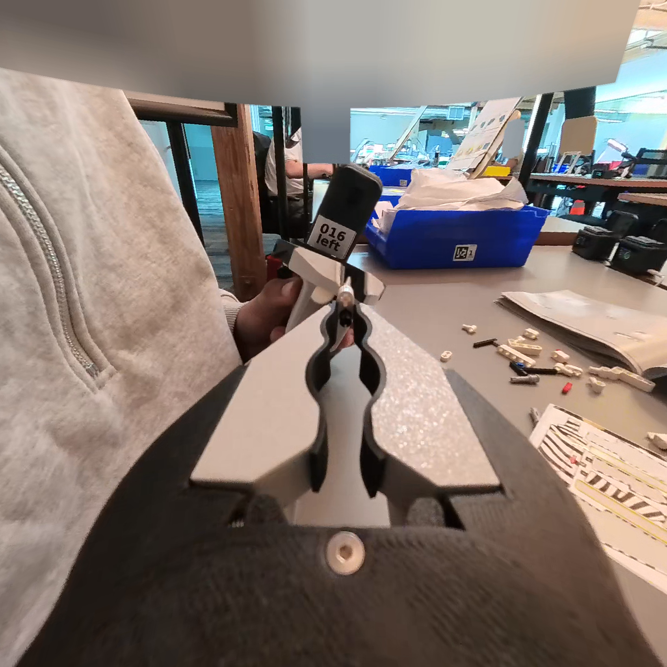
What's the distance to the blue bin @ (452, 238) from the camera position? Measure in millimetres. Format: JSON
Answer:
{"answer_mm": 541}
How far does the black pin @ (344, 317) lie from the point of view of this shot? Measure in millimetres. Format: JSON
Answer:
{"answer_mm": 143}
what depth is point (618, 425) at
Measure in millimetres. Format: JSON
Answer:
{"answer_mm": 239}
Tell me whether point (459, 464) is closer to the camera than point (79, 102). Format: JSON
Answer:
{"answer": true}
